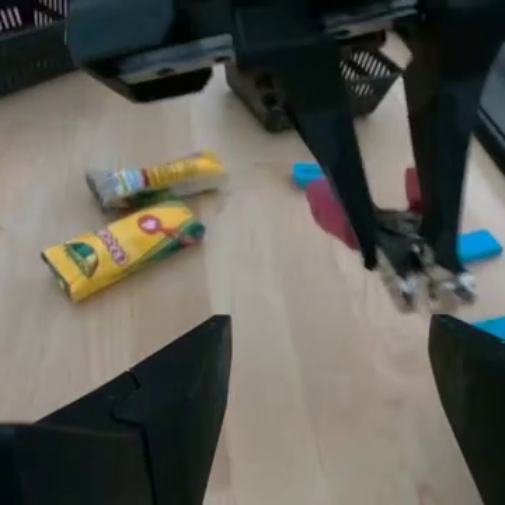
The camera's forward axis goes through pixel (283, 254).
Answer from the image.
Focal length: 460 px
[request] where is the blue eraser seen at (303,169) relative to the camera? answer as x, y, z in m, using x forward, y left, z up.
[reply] (0.378, -0.014, 0.072)
